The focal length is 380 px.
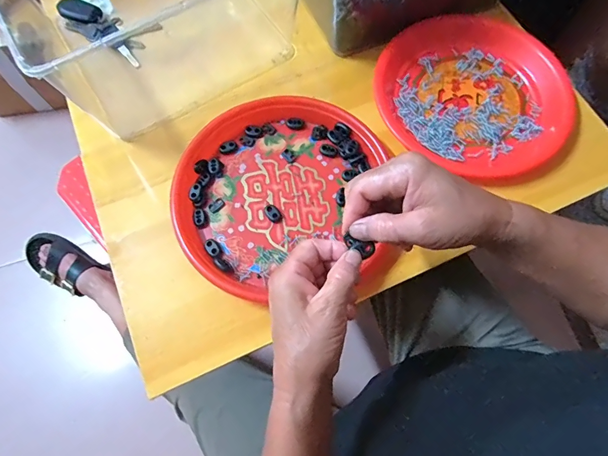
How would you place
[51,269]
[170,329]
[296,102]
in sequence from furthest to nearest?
[51,269], [296,102], [170,329]

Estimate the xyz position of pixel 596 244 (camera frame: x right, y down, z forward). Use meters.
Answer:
(0.223, 0.013, 0.290)

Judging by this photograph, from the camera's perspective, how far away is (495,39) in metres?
0.49

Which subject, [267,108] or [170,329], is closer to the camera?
[170,329]

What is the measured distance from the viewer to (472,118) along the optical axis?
1.520 feet

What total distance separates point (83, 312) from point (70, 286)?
11.2cm

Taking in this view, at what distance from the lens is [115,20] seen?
53.8 centimetres

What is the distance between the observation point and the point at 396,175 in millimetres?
268

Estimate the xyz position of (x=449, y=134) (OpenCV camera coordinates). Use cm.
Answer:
(17.3, -11.2, 45.3)

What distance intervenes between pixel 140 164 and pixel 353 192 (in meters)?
0.29

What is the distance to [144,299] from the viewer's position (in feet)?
1.27

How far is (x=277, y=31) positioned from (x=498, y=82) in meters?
0.30

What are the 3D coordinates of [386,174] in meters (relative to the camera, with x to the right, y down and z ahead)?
(0.059, -0.038, 0.272)

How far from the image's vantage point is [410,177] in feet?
0.86

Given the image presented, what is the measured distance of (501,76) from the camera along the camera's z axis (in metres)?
0.49

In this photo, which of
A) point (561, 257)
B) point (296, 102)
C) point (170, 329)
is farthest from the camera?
point (296, 102)

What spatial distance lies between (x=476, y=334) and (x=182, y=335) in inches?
12.76

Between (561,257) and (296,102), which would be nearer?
(561,257)

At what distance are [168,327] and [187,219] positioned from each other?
11.4cm

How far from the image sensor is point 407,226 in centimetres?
26.5

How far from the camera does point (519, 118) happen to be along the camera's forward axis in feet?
1.52

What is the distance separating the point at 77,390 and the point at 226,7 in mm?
792

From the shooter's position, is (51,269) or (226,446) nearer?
(226,446)
